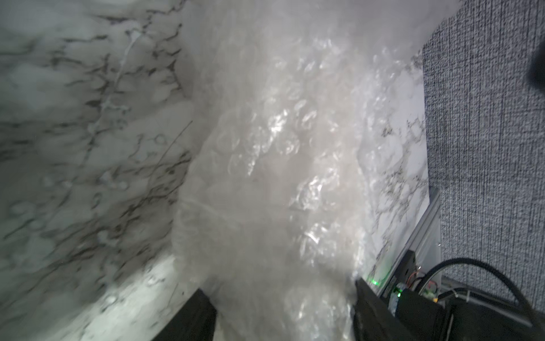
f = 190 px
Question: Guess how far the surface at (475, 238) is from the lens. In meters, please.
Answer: 0.452 meters.

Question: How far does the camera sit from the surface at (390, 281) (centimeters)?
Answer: Depth: 30.7 centimeters.

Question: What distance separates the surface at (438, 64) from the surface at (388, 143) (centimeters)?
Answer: I get 24.3 centimeters.

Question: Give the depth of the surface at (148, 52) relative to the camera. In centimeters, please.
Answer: About 9.3 centimeters.

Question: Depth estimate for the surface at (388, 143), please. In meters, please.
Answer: 0.272 meters, roughly.

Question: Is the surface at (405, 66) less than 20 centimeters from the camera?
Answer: No

